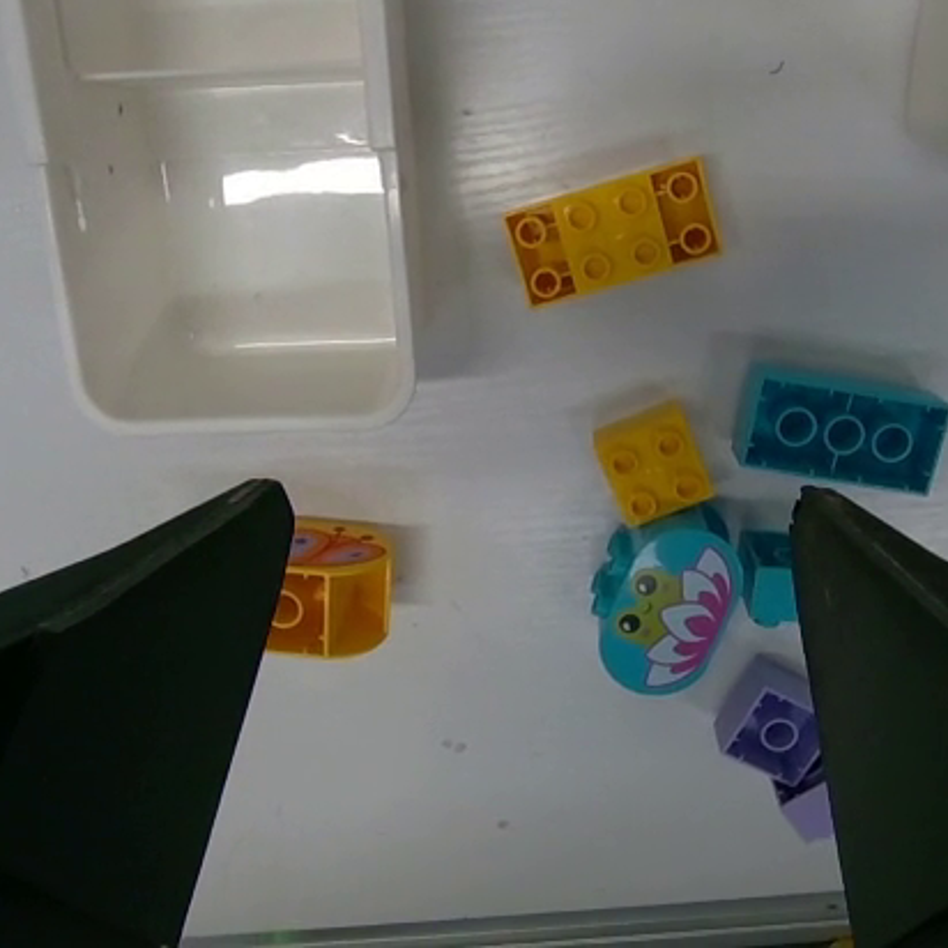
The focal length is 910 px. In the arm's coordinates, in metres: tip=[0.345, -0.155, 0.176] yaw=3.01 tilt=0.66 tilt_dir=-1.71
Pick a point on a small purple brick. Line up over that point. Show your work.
Small purple brick: at (762, 728)
Going straight down, the gripper lands at: (544, 349)
Gap right in the image ≈ 0.077 m
Gap up in the image ≈ -0.132 m
Image right, in the arm's axes = (cos(yaw), sin(yaw)) = (cos(3.01), sin(3.01)) = (-0.991, 0.131)
Image up, in the arm's axes = (-sin(yaw), cos(yaw)) = (-0.131, -0.991)
Move = gap right × image right + gap up × image up = 0.077 × (-0.991, 0.131) + (-0.132) × (-0.131, -0.991) = (-0.059, 0.141) m
Goal = tip + move = (0.345, -0.155) + (-0.059, 0.141) = (0.286, -0.014) m
Length of the move = √((-0.059)² + 0.141²) = 0.153 m
Already lined up (within 0.02 m)? 0.153 ≥ 0.02, so no
